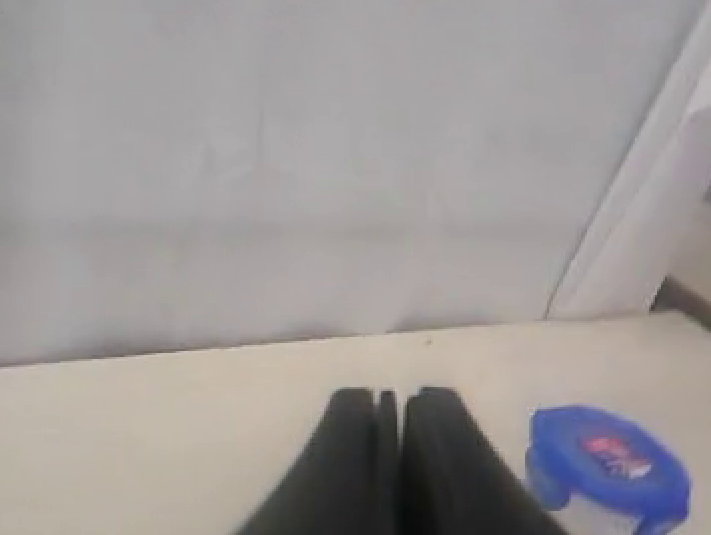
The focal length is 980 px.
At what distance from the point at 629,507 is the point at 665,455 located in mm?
51

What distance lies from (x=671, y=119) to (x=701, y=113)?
34 mm

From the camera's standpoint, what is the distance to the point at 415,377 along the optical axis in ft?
2.91

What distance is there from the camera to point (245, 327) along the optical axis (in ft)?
2.81

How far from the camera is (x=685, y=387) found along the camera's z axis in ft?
3.33

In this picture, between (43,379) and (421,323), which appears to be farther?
(421,323)

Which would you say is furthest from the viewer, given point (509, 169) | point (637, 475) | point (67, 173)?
point (509, 169)

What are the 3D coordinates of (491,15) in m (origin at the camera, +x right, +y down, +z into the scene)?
(0.113, -0.210, 0.812)

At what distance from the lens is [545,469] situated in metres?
0.46

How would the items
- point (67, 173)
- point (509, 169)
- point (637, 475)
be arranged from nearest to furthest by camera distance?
1. point (637, 475)
2. point (67, 173)
3. point (509, 169)

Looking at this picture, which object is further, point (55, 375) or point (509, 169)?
point (509, 169)

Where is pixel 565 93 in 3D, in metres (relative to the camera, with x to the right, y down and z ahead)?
(0.195, -0.162, 0.900)

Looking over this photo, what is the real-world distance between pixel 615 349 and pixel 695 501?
0.26 m

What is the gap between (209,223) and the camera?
78.7cm

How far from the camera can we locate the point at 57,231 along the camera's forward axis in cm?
72.3

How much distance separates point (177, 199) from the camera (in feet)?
2.50

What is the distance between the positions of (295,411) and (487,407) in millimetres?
185

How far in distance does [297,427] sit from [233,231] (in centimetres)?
16.6

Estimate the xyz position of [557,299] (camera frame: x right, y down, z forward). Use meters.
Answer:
(0.217, 0.034, 1.049)

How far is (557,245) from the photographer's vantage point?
1008 millimetres

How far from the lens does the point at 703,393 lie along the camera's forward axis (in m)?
1.01

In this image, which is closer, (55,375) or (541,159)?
(55,375)

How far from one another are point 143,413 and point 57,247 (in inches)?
5.35
